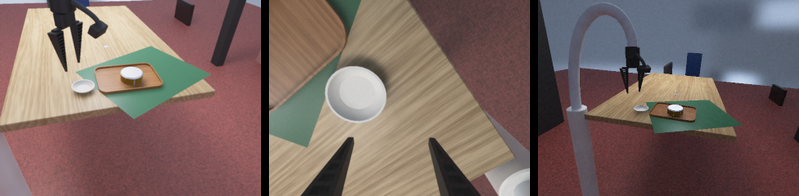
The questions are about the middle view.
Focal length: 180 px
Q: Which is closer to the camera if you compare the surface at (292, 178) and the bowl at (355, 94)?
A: bowl at (355, 94)
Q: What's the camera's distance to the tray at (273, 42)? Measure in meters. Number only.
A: 0.208
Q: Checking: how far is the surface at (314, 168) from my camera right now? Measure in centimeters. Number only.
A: 29.1
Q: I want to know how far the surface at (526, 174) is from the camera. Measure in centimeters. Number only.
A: 29.3
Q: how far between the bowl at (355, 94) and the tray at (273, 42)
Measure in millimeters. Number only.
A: 115
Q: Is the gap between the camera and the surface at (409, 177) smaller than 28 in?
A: Yes
